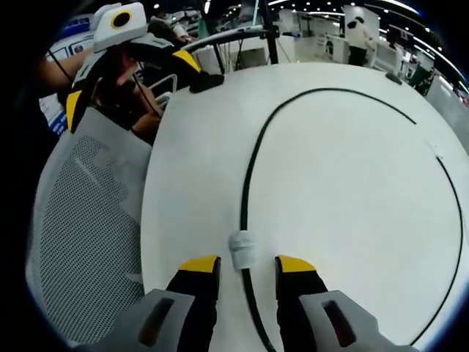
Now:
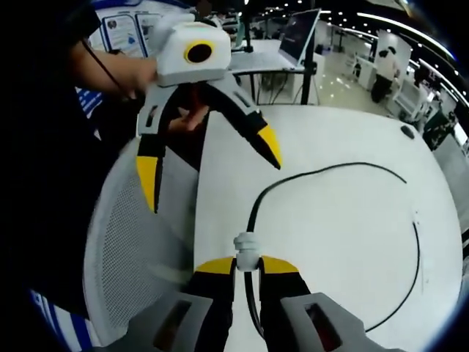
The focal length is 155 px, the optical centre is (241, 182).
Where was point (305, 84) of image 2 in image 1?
[270, 48]
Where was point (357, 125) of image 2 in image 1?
[337, 72]
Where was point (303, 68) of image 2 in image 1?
[261, 27]
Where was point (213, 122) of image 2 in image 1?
[173, 99]
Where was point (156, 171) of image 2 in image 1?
moved
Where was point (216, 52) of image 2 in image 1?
moved
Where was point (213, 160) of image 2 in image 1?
[171, 129]
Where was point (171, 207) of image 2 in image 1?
[120, 188]
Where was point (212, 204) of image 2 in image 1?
[166, 173]
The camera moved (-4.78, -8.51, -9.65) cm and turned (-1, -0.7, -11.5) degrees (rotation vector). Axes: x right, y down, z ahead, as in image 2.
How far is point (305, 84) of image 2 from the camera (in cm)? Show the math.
In image 1: (270, 48)
Lens distortion: too large to triangulate
Depth ≈ 54.9 cm
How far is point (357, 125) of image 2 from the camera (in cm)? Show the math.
In image 1: (337, 72)
Lens distortion: too large to triangulate
Depth ≈ 43.3 cm
